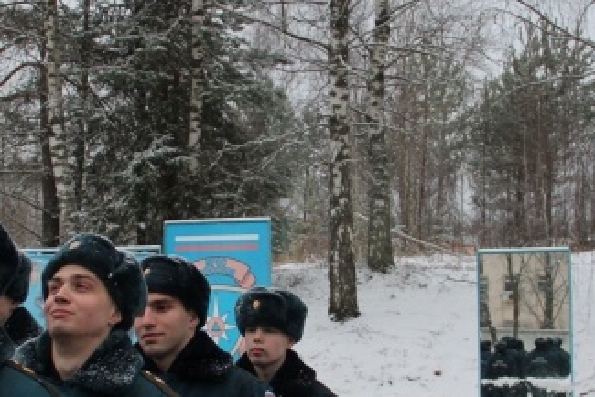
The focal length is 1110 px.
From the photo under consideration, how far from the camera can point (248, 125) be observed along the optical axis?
75.9ft

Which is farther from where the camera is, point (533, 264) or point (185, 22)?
point (185, 22)

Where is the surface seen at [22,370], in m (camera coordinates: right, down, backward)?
(-0.66, 0.41, -2.65)

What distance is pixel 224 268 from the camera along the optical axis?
525 inches

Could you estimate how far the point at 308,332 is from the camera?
19.5 meters

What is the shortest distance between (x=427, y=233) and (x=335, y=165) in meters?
22.3

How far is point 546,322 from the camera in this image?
14.5m

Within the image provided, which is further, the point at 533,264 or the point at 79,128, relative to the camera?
the point at 79,128

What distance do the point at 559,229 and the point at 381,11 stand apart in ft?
52.9

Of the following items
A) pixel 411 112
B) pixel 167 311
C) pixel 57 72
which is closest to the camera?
pixel 167 311

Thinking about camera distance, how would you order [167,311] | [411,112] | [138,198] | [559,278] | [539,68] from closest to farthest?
1. [167,311]
2. [559,278]
3. [138,198]
4. [539,68]
5. [411,112]

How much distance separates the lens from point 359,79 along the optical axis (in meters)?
26.7

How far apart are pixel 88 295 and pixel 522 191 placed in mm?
32274

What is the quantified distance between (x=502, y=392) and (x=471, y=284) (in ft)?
25.0

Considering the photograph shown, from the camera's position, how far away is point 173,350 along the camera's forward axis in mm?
4446

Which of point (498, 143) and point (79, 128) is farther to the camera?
point (498, 143)

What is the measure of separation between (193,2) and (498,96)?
15588 millimetres

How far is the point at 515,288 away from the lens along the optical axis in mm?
14704

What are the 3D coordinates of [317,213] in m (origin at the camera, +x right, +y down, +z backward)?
(0.71, 0.52, -39.06)

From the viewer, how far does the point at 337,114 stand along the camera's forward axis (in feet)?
61.3

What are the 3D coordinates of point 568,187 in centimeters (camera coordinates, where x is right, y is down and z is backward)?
(918, -36, -3768)

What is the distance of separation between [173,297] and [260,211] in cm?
1817

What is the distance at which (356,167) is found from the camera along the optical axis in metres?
30.7
